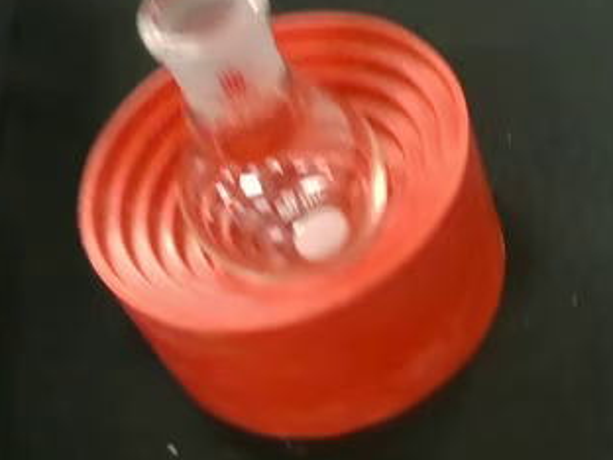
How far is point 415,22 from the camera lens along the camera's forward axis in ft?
1.177

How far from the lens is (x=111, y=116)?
37.0 cm

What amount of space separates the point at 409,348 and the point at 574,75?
0.105 meters

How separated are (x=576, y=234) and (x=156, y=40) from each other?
119mm

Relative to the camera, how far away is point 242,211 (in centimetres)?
26.6

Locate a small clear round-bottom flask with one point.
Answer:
[260,154]

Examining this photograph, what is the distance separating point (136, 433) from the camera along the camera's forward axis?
296mm

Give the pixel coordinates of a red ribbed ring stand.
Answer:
[309, 311]

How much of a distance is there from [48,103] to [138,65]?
3.1cm

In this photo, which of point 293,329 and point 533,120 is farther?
point 533,120

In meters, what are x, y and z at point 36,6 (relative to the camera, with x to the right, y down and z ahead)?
(-0.094, -0.078, 0.416)

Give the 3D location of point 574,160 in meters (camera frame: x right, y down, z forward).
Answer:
(0.069, -0.018, 0.311)

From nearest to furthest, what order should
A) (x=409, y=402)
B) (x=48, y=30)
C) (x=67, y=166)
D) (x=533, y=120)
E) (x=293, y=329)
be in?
1. (x=293, y=329)
2. (x=409, y=402)
3. (x=533, y=120)
4. (x=67, y=166)
5. (x=48, y=30)

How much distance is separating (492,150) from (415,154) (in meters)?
0.054

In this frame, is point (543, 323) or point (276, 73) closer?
point (276, 73)

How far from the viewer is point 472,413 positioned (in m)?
0.275

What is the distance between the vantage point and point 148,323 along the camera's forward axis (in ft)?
0.857

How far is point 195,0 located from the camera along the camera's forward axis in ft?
0.794

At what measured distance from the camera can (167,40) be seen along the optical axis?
23.9cm
